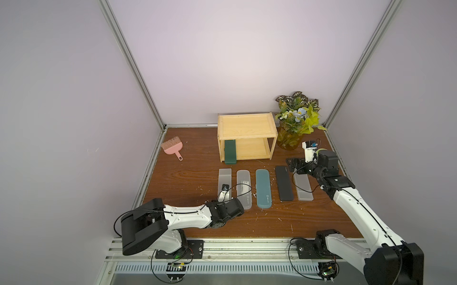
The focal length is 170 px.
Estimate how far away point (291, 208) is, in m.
0.867
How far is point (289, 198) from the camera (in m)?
0.884
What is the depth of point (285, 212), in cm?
84.8
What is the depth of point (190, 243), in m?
0.764
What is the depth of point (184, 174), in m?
0.999
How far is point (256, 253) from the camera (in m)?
0.741
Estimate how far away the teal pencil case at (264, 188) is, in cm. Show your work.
Physical size ≈ 21.7 cm
Endpoints: (262, 168), (265, 208)
Size in pixels = √((265 - 262)² + (208 - 168)²) = 40 px
Depth = focal length · physical size / size in pixels = 170 · 21.7 / 40 = 92.2 cm
